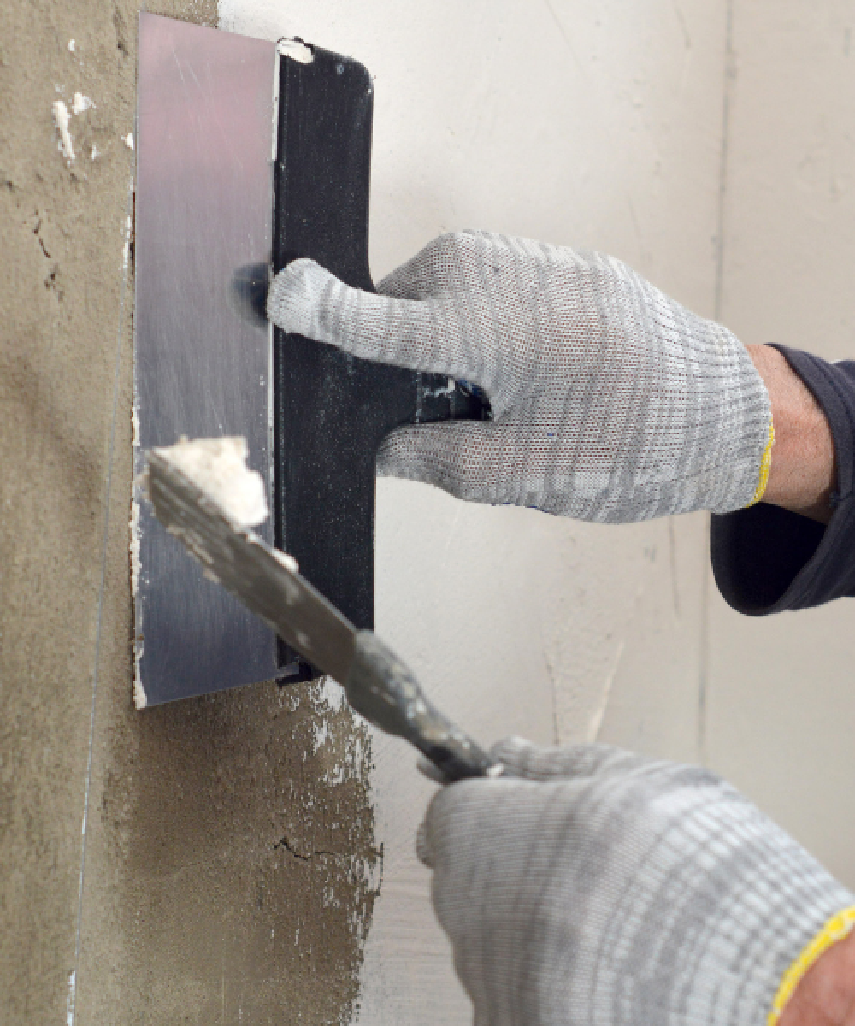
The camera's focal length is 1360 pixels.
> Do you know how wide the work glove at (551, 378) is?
About 101 mm
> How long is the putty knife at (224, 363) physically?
About 235 mm
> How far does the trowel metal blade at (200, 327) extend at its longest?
About 242 mm
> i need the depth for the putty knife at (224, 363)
About 500 mm
